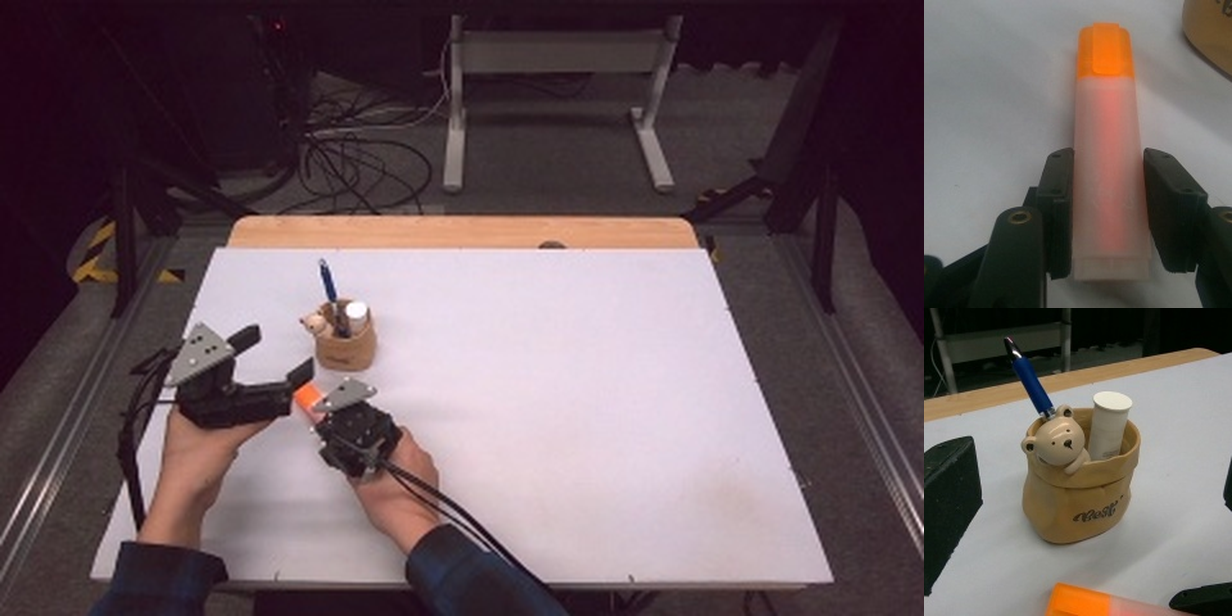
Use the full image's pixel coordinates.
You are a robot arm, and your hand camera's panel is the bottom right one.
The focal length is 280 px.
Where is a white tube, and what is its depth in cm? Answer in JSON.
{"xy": [1109, 426], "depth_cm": 18.8}
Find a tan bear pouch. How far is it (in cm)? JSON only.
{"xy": [1081, 507], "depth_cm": 18.5}
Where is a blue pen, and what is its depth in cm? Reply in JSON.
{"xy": [1026, 375], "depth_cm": 18.6}
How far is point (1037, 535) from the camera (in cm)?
21.8
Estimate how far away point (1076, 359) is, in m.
2.33
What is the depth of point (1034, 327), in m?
1.72
